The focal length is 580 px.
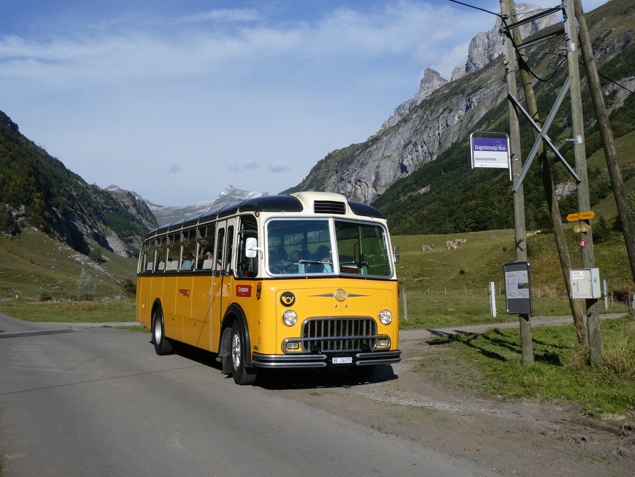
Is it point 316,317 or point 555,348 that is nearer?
point 316,317

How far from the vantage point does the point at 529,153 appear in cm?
1171

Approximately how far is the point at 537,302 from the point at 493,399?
105 ft

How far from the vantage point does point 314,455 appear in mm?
5789

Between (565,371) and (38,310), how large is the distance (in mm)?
49042

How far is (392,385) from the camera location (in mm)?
10039

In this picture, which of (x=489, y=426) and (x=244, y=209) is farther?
(x=244, y=209)

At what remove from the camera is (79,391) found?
9.66 m

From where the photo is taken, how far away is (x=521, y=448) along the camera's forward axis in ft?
19.8

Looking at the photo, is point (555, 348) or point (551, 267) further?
point (551, 267)

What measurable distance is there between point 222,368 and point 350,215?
3843mm

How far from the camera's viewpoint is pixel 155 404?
8508 mm

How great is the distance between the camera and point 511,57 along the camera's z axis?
39.1ft

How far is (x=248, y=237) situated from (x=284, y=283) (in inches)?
48.4

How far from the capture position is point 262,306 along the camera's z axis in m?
9.15

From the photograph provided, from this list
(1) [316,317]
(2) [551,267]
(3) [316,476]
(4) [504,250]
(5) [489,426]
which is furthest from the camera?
(4) [504,250]

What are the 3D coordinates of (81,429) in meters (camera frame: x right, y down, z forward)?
(-2.88, 2.33, 7.06)

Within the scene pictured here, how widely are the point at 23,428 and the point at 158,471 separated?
2828mm

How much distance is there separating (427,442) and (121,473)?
10.3 feet

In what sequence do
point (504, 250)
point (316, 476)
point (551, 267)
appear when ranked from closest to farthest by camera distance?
point (316, 476), point (551, 267), point (504, 250)

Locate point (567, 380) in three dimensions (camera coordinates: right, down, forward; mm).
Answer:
(4010, 2275, 9297)

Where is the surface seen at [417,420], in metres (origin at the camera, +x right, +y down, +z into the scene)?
(1.28, 2.32, 7.37)

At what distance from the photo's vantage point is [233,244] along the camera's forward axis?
1057 cm
